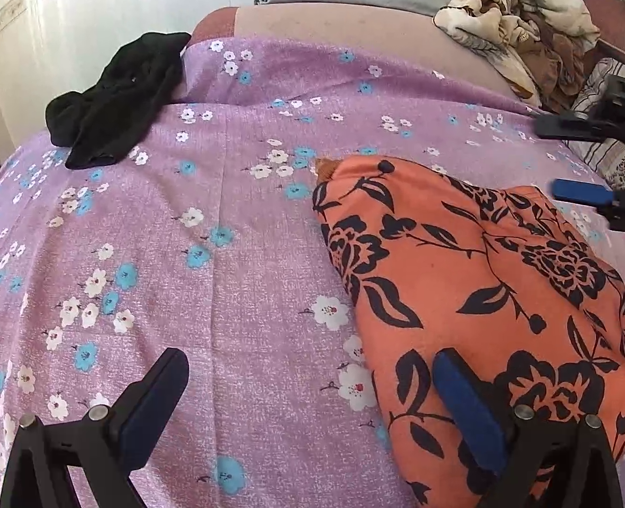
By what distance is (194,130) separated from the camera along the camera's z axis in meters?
0.355

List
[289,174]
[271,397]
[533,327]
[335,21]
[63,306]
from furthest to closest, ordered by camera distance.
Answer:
[335,21]
[289,174]
[63,306]
[271,397]
[533,327]

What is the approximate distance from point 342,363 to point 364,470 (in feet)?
0.204

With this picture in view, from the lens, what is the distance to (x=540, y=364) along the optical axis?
0.305ft

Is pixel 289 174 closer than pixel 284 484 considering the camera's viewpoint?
No

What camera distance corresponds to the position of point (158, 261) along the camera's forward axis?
0.203 meters

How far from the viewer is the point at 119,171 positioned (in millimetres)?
301

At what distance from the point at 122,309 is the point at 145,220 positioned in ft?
0.324

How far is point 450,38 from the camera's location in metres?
0.418

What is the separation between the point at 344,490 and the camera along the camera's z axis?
10.5 cm

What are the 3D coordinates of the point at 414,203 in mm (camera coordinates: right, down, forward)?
(66, -33, 179)

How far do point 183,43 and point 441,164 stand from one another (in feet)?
1.650

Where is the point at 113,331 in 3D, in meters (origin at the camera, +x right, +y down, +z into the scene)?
(-0.134, 0.051, 0.158)

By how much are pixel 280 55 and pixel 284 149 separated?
21.9 centimetres

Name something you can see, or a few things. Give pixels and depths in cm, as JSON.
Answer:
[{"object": "crumpled black cloth", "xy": [120, 98], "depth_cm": 33.8}, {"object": "purple flowered bedsheet", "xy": [215, 273], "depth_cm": 19.7}]

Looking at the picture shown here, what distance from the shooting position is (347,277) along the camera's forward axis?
0.542ft

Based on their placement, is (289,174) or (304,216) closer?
(304,216)

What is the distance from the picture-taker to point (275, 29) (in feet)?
1.273
